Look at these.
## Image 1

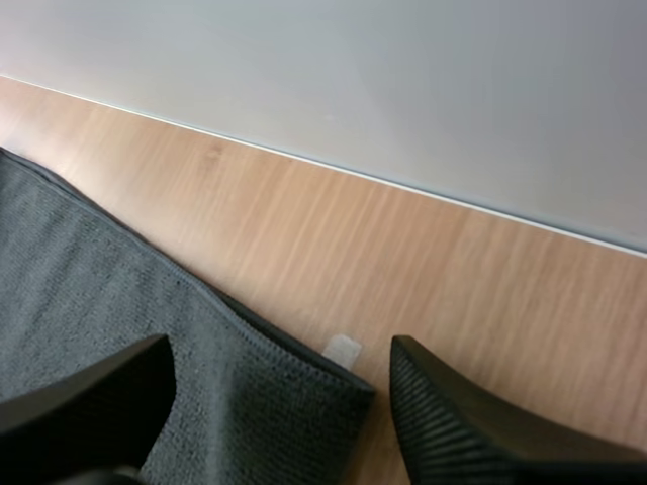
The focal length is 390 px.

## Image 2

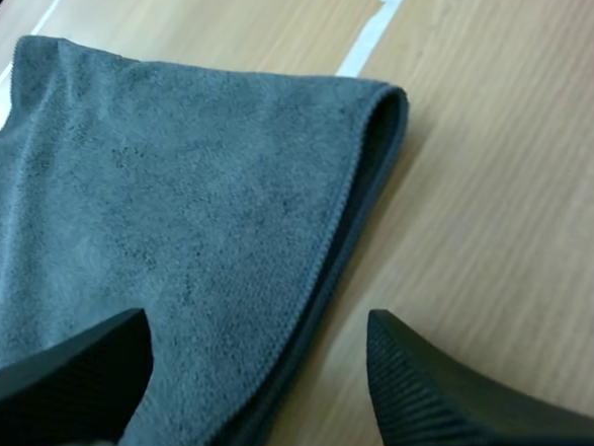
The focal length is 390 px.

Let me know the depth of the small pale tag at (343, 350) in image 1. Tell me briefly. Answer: 5.0 in.
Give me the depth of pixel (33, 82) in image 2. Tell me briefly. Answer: 11.4 in.
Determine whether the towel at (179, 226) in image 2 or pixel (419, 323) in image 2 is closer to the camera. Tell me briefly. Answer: Pixel (419, 323) in image 2, by the look of it.
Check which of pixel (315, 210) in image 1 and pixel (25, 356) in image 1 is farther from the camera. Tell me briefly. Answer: Pixel (25, 356) in image 1, I'd say.
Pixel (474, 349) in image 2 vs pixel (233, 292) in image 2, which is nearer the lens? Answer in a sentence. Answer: That would be pixel (474, 349) in image 2.
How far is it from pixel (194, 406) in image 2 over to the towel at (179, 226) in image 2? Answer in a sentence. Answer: The distance is about 2.7 in.
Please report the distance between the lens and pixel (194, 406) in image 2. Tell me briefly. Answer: Depth: 5.1 in.
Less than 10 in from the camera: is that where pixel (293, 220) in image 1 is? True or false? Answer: true
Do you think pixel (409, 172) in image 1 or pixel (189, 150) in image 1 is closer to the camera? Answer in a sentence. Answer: Pixel (409, 172) in image 1 is closer to the camera.
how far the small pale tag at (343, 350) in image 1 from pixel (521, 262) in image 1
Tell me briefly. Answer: Roughly 2.4 in in a straight line.
